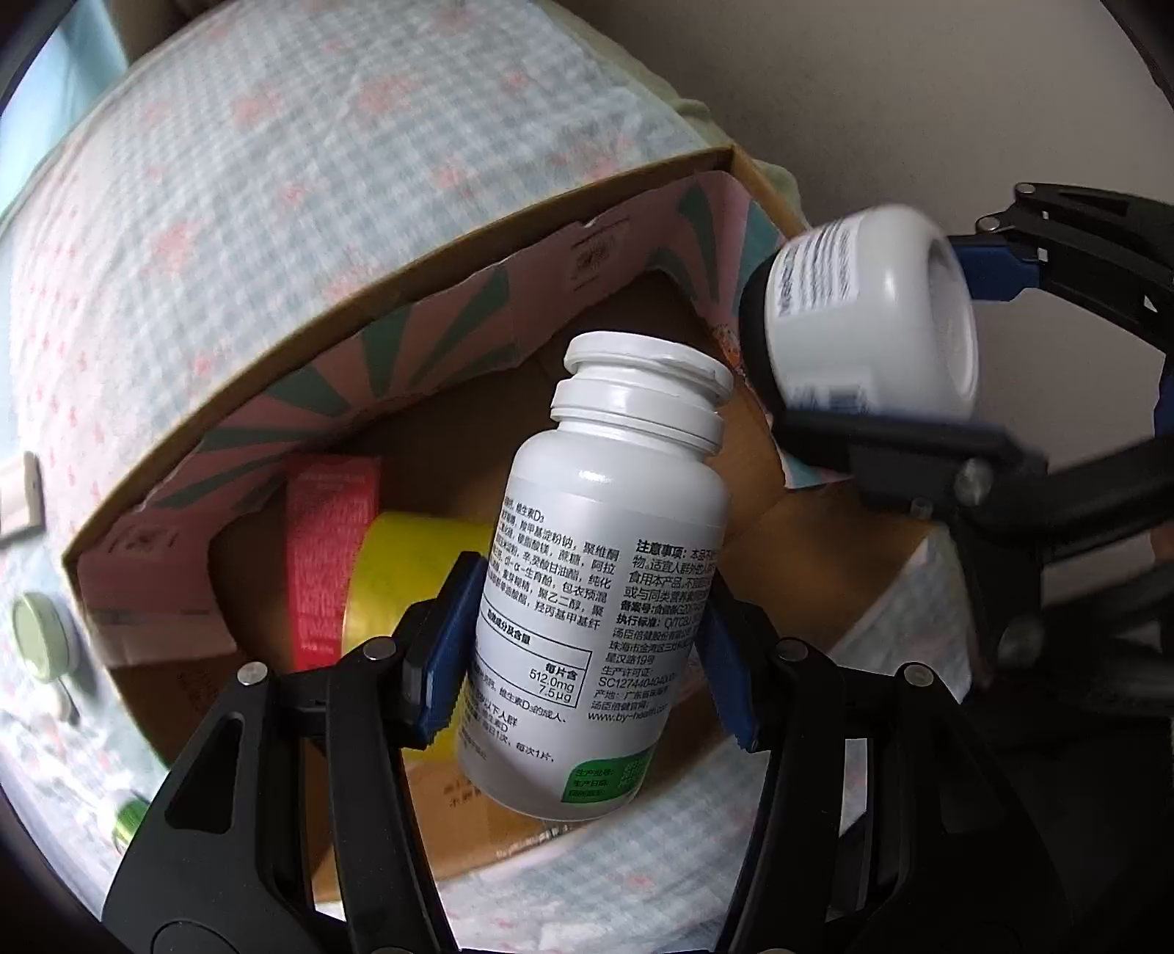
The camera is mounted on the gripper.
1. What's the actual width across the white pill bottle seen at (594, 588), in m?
0.046 m
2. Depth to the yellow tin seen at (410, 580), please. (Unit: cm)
12.1 cm
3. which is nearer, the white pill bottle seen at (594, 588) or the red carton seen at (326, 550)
The white pill bottle
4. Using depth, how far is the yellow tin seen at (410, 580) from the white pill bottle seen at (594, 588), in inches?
2.8 in
